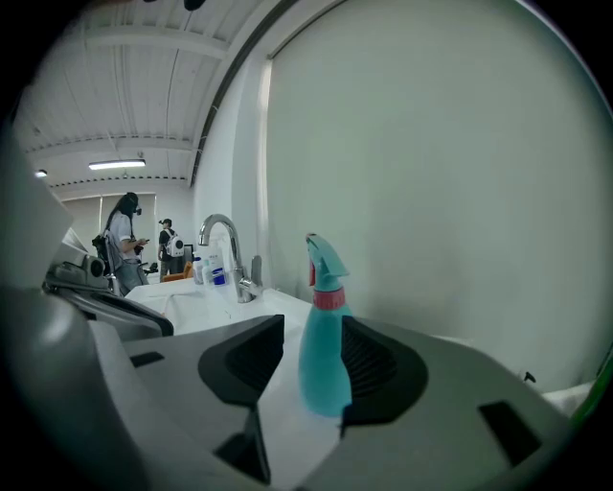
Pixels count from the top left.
How far off is the spray bottle at pixel 324,357 from whoever took this picture in cm? Answer in a sentence.
The camera sees the spray bottle at pixel 324,357 at a depth of 11.9 centimeters.
Please report the distance between the lens and the spot at pixel 205,189. Give it in cm. Tell me briefly.
The depth of the spot at pixel 205,189 is 128.3 centimeters.
Compared to the spot at pixel 207,295, how much farther from the lens is the spot at pixel 202,187 in cm? Answer in a sentence.
Compared with the spot at pixel 207,295, the spot at pixel 202,187 is farther from the lens by 94.7 centimeters.
Which is the more distant of the spot at pixel 373,234 and the spot at pixel 320,152? Answer in a sentence.
As for the spot at pixel 373,234 and the spot at pixel 320,152, the farther away is the spot at pixel 320,152.
What's the distance to the spot at pixel 344,131 from the camera position in cm? Tell me briefly.
The spot at pixel 344,131 sits 40.0 centimeters from the camera.
Estimate the distance between the camera and the spot at pixel 210,167. Give it in cm. Answer in a sentence.
In this image, the depth of the spot at pixel 210,167 is roughly 110.4 centimeters.
